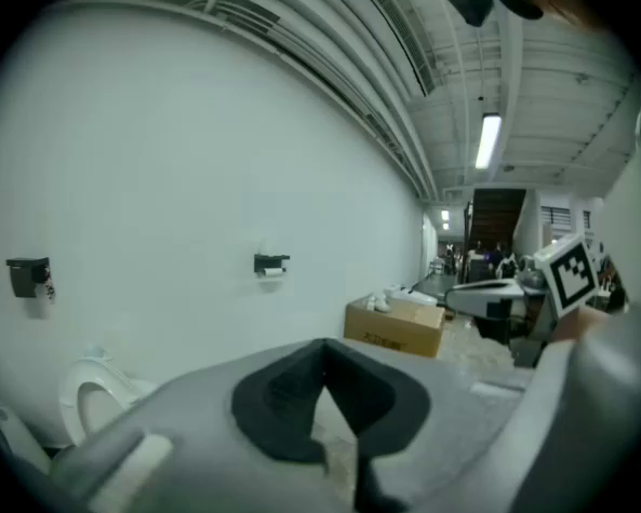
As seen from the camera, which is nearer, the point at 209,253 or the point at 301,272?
the point at 209,253

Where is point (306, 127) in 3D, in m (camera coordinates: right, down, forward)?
(-0.096, -0.938, 1.008)

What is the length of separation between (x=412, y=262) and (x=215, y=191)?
3964 millimetres

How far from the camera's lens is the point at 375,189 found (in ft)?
6.079

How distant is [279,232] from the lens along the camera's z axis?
36.30 inches

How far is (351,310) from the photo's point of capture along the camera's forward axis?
1.444 m

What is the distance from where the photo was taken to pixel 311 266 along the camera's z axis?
3.723 ft

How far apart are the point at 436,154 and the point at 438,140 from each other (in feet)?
1.327

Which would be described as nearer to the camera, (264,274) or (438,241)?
(264,274)

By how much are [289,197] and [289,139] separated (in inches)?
15.47

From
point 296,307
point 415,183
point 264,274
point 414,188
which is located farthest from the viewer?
point 414,188

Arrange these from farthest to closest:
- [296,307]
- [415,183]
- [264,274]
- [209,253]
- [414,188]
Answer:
[414,188], [415,183], [296,307], [264,274], [209,253]

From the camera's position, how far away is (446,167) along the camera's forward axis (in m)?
2.449

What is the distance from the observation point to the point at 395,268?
2.547 metres

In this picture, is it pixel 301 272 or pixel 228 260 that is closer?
pixel 228 260

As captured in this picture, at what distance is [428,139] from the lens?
191.9cm

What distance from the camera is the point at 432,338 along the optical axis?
975 millimetres

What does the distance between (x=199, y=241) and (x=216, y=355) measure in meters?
0.579

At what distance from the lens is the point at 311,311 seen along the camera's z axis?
1.163m

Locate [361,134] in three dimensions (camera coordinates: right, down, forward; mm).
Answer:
(477, -1399, 1598)

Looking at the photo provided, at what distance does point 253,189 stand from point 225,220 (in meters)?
0.227

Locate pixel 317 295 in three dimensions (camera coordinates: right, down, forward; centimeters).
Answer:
(-2.3, 29.1, 119.5)

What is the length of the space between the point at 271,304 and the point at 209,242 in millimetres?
485
